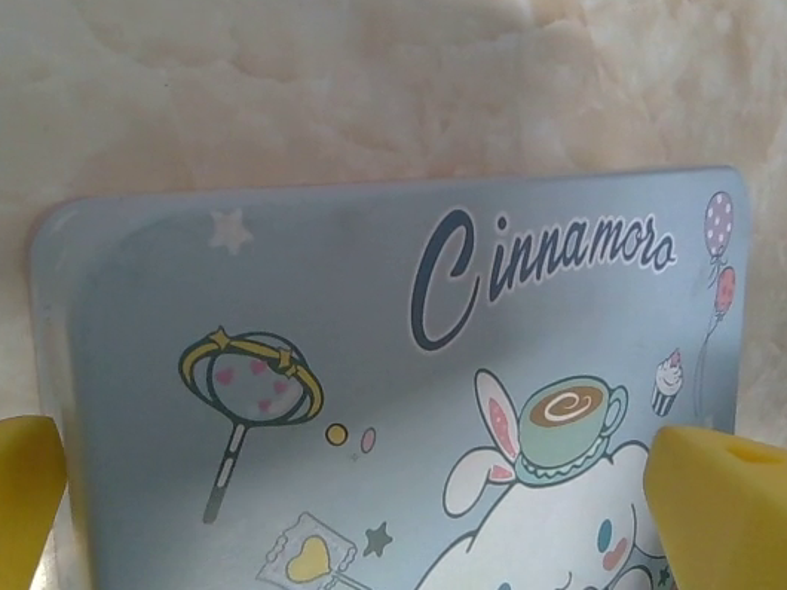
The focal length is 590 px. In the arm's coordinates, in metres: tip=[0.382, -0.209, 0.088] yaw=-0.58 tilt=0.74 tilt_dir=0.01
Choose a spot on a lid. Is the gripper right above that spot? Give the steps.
Lid: at (376, 323)
Going straight down, the gripper lands at: (356, 451)
Offset right in the picture ≈ 0.001 m
Offset up in the picture ≈ 0.021 m
Picture right, in the arm's axes = (cos(yaw), sin(yaw)) = (cos(-0.58), sin(-0.58)) = (0.836, -0.548)
Picture up, in the arm's axes = (-sin(yaw), cos(yaw)) = (0.548, 0.836)
Move = offset right × picture right + offset up × picture up = 0.001 × (0.836, -0.548) + 0.021 × (0.548, 0.836) = (0.012, 0.017) m
Target = tip + move = (0.382, -0.209) + (0.012, 0.017) = (0.394, -0.192) m
Length of the move = √(0.012² + 0.017²) = 0.021 m
Lined up (within 0.02 m)? 0.021 ≥ 0.02, so no
